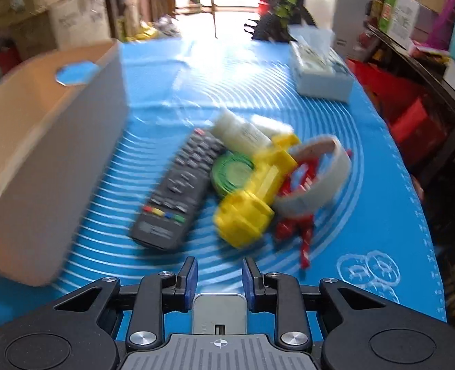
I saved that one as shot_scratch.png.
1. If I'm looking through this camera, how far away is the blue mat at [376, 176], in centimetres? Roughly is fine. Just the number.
29
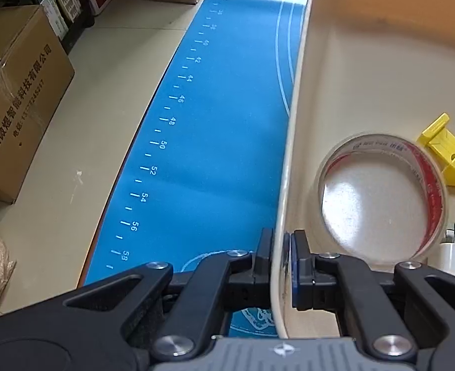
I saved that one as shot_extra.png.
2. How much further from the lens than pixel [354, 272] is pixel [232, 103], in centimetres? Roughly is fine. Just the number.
18
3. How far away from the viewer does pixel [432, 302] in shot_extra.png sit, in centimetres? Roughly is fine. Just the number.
7
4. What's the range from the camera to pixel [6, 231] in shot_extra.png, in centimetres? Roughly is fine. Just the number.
74
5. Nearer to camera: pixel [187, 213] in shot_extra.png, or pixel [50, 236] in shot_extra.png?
pixel [187, 213] in shot_extra.png
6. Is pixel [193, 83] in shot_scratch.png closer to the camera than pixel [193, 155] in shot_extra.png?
No
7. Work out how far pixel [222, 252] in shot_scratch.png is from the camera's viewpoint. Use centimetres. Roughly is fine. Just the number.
22
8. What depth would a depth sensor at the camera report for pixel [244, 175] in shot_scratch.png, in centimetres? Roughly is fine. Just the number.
24
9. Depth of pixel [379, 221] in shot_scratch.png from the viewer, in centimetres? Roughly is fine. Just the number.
24
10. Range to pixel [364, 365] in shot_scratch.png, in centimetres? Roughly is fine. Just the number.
4
